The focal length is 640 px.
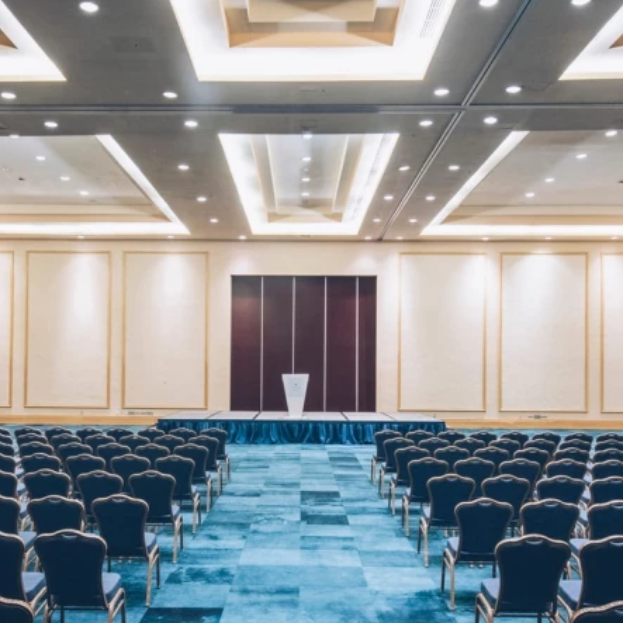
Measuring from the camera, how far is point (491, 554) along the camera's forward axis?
4.76 metres

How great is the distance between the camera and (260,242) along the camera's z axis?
17.1 meters

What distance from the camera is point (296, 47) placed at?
7.61 metres

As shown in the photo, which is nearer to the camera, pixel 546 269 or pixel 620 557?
pixel 620 557

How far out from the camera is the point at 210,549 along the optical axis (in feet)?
19.4

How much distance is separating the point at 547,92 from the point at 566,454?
438 cm

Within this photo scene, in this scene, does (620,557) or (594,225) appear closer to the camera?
(620,557)

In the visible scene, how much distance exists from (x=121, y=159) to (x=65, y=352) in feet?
23.5

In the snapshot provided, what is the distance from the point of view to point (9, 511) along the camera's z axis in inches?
184

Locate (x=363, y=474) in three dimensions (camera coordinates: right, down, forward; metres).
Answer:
(0.81, 2.58, 9.99)

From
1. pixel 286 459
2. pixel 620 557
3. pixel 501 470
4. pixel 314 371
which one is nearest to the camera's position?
pixel 620 557

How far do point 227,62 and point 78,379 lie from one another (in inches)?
440

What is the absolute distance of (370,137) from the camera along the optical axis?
10.9 metres

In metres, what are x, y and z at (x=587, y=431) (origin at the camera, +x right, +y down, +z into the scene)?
(7.01, 3.08, 16.61)

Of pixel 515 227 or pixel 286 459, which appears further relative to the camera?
pixel 515 227

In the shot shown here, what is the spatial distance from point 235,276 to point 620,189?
924 cm

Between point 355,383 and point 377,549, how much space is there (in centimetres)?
1116

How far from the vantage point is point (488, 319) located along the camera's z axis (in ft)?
56.1

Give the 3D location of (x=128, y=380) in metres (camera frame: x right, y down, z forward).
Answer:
(-4.80, 1.82, 16.55)

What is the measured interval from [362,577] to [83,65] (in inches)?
236

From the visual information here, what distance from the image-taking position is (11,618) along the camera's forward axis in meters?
2.59

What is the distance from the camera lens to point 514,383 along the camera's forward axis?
16960 millimetres

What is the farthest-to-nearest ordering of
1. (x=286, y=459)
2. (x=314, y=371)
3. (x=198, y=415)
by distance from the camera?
(x=314, y=371) → (x=198, y=415) → (x=286, y=459)
